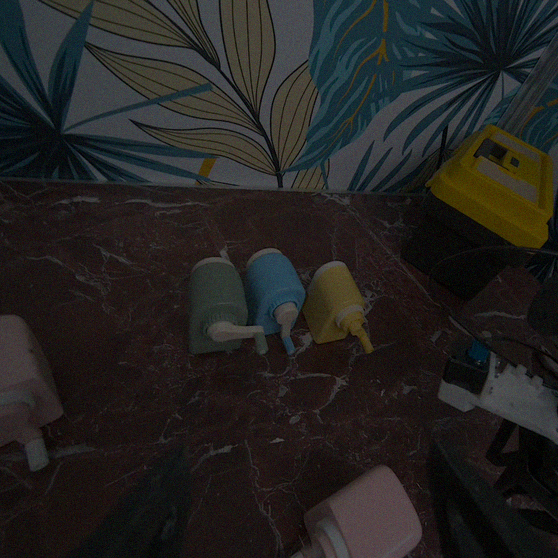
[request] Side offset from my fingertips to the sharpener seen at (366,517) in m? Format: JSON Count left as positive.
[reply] {"left_m": -0.041}
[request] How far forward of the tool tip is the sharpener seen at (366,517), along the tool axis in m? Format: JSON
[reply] {"answer_m": 0.067}
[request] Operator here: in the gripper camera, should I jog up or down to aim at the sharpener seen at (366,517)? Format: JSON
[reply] {"answer": "down"}
